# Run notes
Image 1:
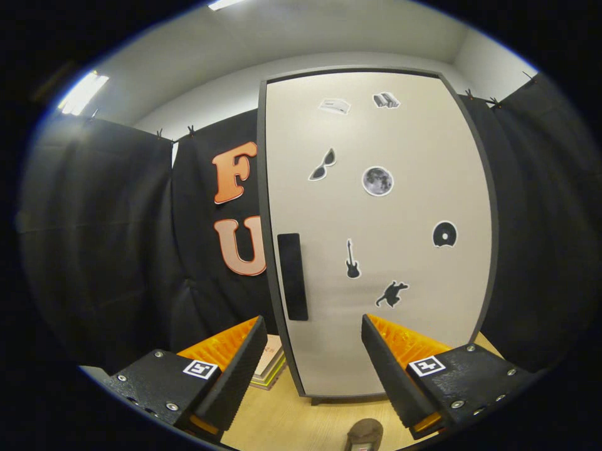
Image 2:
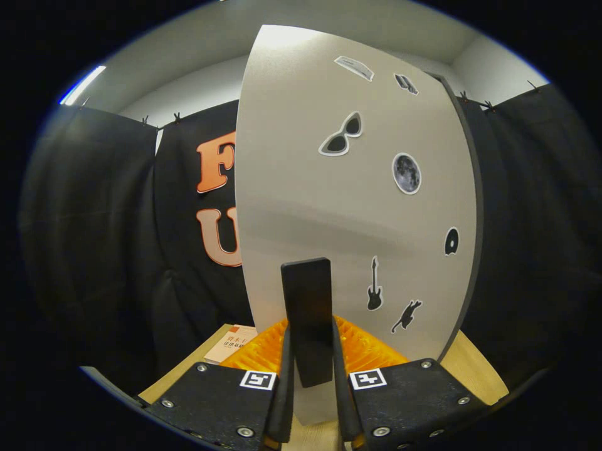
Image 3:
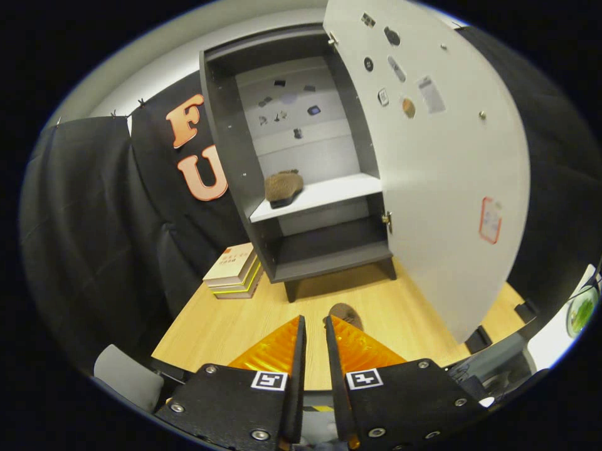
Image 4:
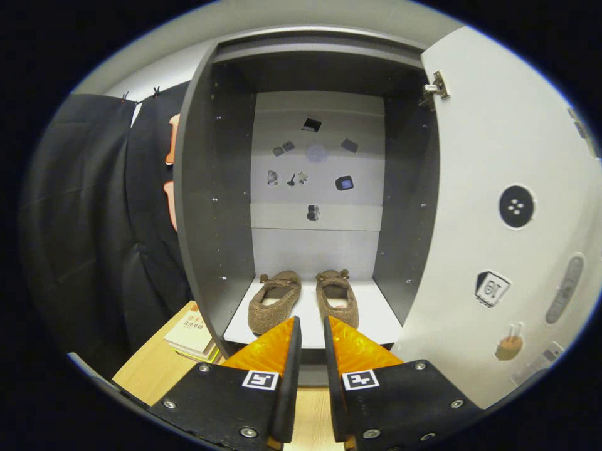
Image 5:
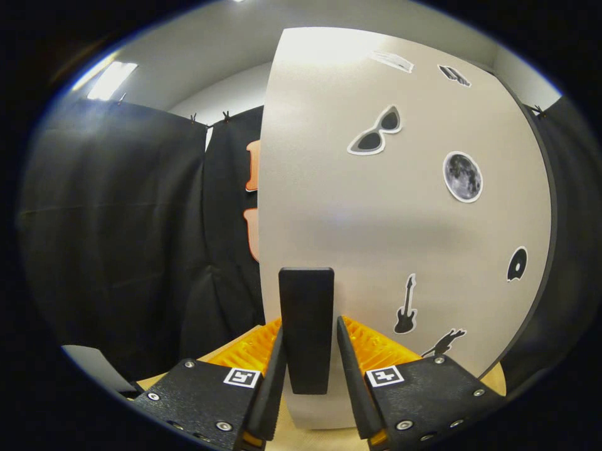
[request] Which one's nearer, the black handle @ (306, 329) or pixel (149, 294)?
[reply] the black handle @ (306, 329)
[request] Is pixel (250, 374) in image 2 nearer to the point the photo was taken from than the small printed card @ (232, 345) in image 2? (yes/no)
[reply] yes
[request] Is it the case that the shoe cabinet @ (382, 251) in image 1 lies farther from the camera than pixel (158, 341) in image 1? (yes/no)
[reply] no
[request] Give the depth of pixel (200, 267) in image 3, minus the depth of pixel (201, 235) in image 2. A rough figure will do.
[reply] 197mm
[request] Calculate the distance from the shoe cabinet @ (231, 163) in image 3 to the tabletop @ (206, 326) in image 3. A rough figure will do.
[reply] 519mm
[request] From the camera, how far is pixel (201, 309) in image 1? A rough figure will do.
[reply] 961mm
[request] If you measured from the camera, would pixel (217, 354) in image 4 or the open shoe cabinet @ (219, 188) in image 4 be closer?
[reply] the open shoe cabinet @ (219, 188) in image 4
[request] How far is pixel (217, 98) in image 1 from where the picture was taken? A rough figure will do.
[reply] 1046mm
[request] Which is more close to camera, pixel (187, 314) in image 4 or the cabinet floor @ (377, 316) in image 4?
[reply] the cabinet floor @ (377, 316) in image 4
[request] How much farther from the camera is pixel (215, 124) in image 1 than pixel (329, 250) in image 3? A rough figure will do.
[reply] 417mm
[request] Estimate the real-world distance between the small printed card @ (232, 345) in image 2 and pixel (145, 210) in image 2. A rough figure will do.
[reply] 833mm
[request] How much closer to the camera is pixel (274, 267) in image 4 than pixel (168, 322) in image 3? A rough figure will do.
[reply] 258mm
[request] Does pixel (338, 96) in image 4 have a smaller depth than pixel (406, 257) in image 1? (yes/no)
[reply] no
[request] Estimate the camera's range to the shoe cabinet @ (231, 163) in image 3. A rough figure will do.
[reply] 435mm
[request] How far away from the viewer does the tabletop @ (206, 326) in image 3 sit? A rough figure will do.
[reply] 493mm
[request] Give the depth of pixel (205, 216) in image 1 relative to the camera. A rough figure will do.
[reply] 981mm
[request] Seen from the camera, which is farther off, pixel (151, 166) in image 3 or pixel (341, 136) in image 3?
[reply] pixel (151, 166) in image 3
